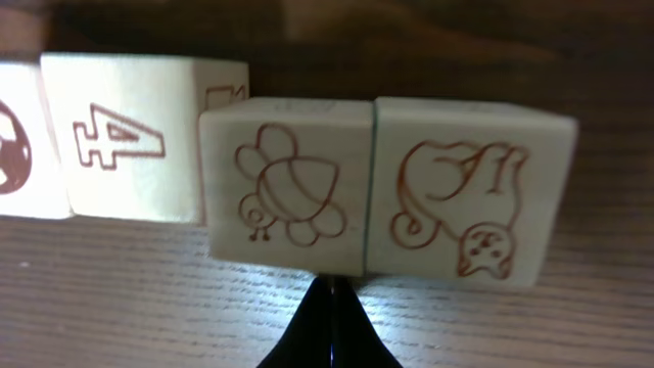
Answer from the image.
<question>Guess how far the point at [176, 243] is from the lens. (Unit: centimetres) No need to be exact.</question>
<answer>Its depth is about 10 centimetres.</answer>
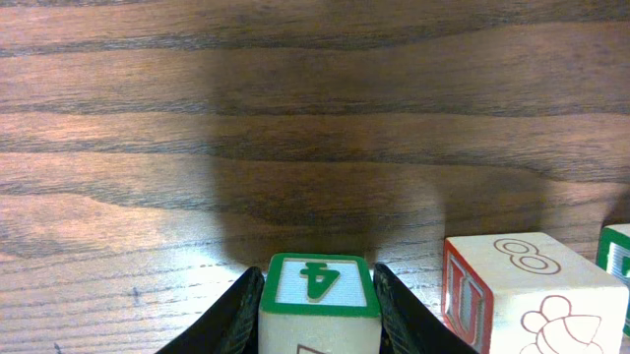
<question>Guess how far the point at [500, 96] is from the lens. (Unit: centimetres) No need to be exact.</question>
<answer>Its depth is about 9 centimetres.</answer>
